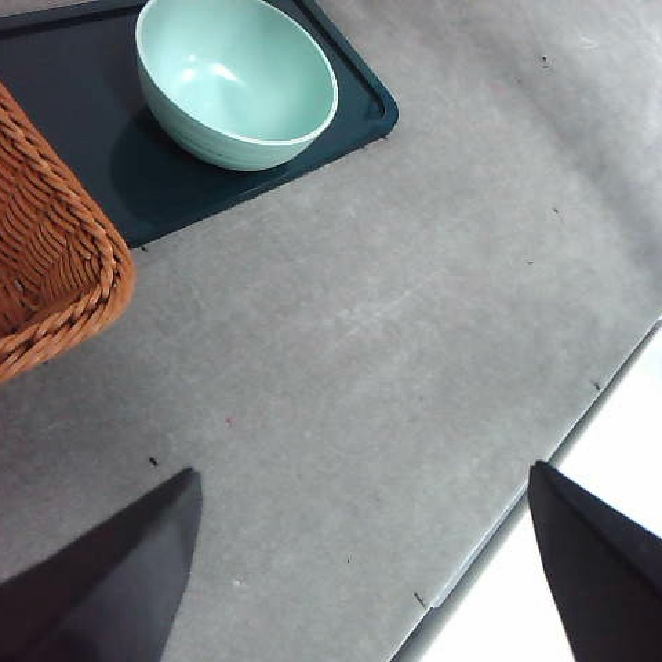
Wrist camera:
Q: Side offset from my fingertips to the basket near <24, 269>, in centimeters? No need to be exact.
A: 17 cm to the left
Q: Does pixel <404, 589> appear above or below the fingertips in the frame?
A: below
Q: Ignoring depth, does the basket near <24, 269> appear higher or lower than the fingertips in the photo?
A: higher
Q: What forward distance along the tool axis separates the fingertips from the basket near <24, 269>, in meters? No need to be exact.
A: 0.19 m
